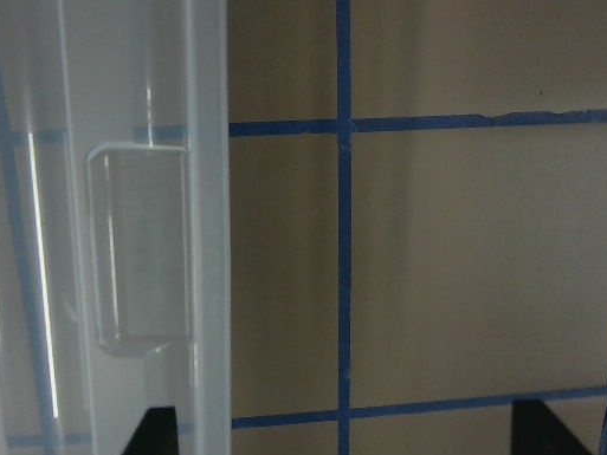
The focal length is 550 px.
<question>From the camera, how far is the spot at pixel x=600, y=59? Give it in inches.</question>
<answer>16.0 inches</answer>
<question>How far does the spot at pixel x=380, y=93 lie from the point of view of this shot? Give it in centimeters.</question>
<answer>39.4 centimeters</answer>
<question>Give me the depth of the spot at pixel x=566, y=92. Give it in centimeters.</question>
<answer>41.0 centimeters</answer>
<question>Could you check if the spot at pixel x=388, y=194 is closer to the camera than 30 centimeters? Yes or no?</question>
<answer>no</answer>
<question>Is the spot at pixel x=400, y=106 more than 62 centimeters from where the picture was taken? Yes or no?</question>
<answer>no</answer>
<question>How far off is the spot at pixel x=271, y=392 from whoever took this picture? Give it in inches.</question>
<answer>17.7 inches</answer>
